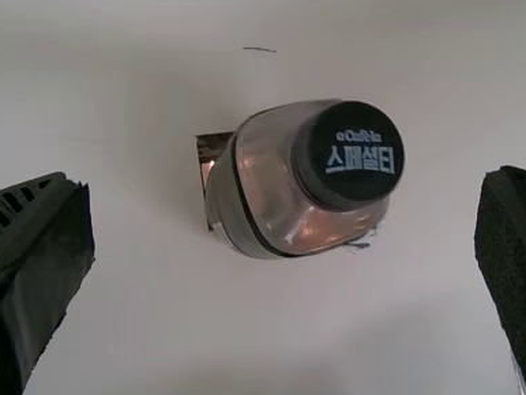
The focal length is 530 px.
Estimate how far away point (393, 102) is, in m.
0.40
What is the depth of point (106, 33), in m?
0.33
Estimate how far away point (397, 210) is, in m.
0.38
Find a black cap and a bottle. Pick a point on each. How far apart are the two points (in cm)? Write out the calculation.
Black cap: at (349, 153), depth ≈ 19.1 cm
Bottle: at (303, 177), depth ≈ 19.1 cm
Offset in the image plane ≈ 1.9 cm
Depth offset = 19.1 − 19.1 = 0.0 cm
Distance = √(offset in the image plane² + depth offset²) = √(1.9² + 0.0²) = 1.9 cm
